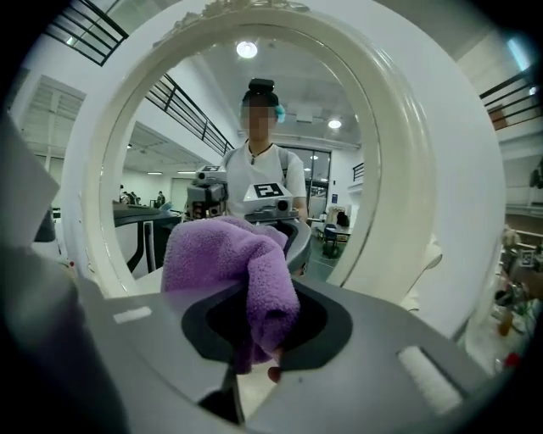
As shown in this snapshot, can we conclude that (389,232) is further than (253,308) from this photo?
Yes

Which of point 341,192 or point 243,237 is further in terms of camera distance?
point 341,192

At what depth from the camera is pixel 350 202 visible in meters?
5.544

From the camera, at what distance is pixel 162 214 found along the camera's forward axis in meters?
0.795

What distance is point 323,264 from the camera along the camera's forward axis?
2.887 m

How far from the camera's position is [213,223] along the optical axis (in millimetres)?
100

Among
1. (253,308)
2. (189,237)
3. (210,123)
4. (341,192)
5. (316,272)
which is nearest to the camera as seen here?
(253,308)

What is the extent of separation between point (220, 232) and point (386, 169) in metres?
0.163

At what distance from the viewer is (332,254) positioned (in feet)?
10.885

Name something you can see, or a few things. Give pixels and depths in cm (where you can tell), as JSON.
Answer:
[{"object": "cloth", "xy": [225, 259], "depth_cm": 9.4}, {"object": "mirror", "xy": [170, 127]}]

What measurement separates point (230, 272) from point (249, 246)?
0.026 metres

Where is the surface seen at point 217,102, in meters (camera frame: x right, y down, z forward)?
(-1.789, -3.732, 3.315)

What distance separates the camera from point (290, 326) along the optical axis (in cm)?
6.5

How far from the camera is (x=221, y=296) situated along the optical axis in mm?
66

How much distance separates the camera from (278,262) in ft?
0.290

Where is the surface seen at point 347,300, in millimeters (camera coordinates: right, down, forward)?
(45, 51, 60)

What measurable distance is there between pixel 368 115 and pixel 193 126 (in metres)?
4.133

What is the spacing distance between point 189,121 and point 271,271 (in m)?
4.072
